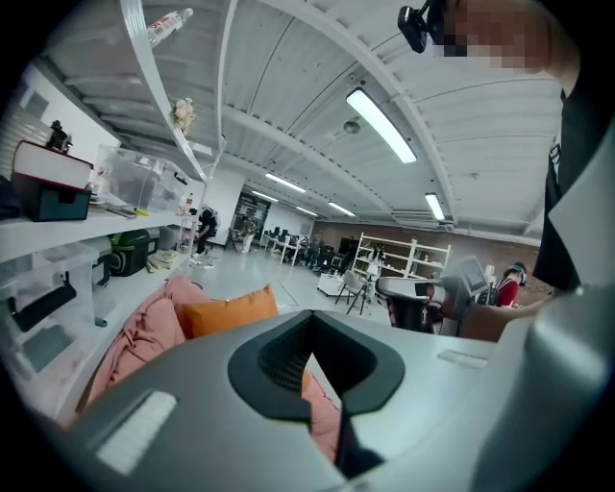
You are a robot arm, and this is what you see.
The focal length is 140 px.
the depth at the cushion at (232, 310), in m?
Estimated at 0.42m.

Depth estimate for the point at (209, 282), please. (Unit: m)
Maybe 2.05m.

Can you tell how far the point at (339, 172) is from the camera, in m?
It's about 3.00m away.

